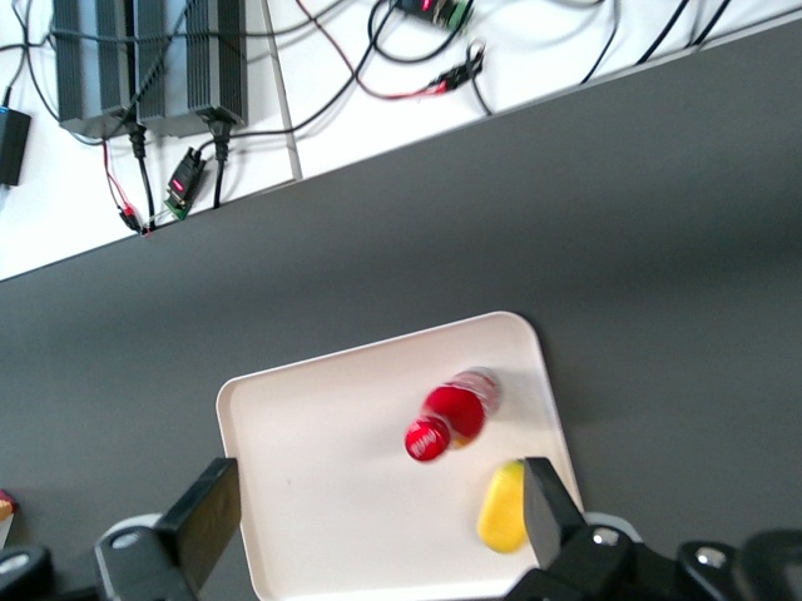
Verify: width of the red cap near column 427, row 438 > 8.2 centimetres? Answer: No.
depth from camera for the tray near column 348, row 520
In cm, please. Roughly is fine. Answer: 51
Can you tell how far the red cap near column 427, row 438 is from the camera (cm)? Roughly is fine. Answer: 35
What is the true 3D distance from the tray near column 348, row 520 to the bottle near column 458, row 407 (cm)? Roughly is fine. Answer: 23
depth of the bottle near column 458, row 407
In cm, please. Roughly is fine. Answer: 37
